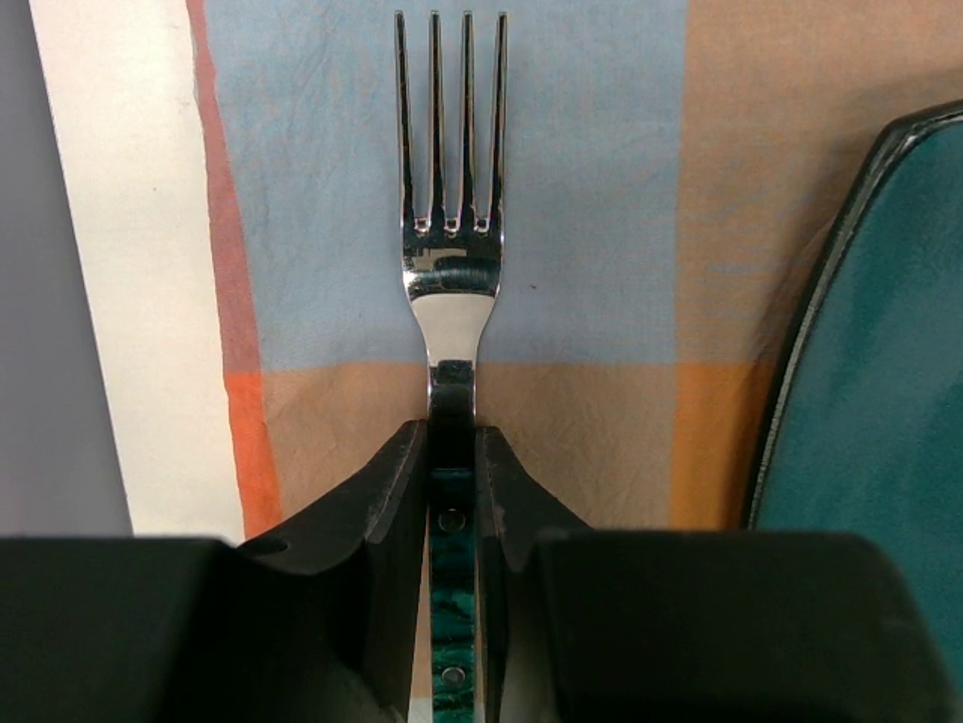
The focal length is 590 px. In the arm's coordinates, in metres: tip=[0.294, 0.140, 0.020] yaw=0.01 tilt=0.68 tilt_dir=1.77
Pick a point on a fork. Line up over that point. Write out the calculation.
Fork: pixel (449, 255)
Where the gripper would land: (453, 438)
Offset right in the image ≈ 0.000 m
Offset up in the image ≈ 0.045 m
Image right, in the arm's axes = (cos(yaw), sin(yaw)) = (cos(0.01), sin(0.01)) = (1.000, 0.010)
Image up, in the arm's axes = (-sin(yaw), cos(yaw)) = (-0.010, 1.000)
Move = offset right × image right + offset up × image up = 0.000 × (1.000, 0.010) + 0.045 × (-0.010, 1.000) = (0.000, 0.045) m
Target = tip + move = (0.294, 0.140) + (0.000, 0.045) = (0.294, 0.185) m
Length of the move = √(0.000² + 0.045²) = 0.045 m
Already lined up (within 0.02 m)? 0.045 ≥ 0.02, so no
